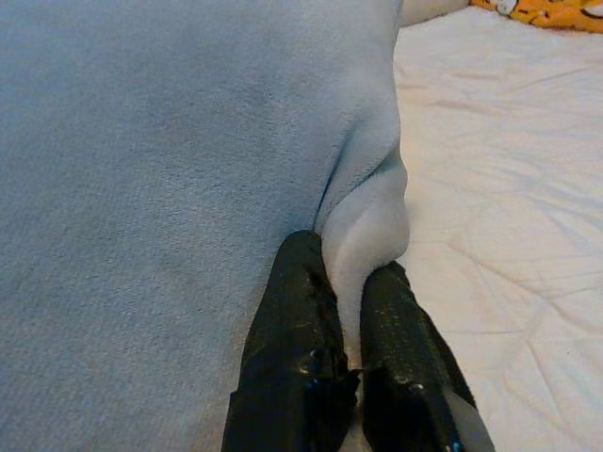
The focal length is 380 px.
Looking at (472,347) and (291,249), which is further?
(472,347)

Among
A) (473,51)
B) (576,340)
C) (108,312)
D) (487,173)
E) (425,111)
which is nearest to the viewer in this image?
(108,312)

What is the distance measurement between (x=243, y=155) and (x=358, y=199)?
3.2 cm

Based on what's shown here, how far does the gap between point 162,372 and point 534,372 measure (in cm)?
26.9

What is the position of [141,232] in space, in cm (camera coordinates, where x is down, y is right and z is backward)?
(0.2, -3.7, -8.9)

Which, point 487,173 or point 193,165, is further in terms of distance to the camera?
point 487,173

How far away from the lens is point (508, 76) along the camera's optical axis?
0.64 metres

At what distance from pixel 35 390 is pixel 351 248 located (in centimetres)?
6.5

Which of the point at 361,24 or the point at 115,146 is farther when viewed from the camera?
the point at 361,24

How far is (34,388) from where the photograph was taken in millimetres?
71

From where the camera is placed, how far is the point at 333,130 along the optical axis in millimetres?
102

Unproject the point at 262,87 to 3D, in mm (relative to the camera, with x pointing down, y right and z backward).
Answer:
(-38, -10, -105)

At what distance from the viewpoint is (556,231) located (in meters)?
0.35

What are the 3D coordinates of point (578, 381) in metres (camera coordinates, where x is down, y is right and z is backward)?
(0.102, 0.181, -0.249)

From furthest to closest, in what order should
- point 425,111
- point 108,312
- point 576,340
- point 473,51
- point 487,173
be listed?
1. point 473,51
2. point 425,111
3. point 487,173
4. point 576,340
5. point 108,312

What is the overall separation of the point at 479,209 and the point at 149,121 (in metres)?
0.37

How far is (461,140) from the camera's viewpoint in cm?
51.2

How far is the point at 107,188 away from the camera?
90 millimetres

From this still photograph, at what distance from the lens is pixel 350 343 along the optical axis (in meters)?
0.07

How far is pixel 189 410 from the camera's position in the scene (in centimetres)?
7.7

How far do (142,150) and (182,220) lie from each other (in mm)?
21

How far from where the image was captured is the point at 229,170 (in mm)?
99

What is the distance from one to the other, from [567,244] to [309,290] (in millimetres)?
356
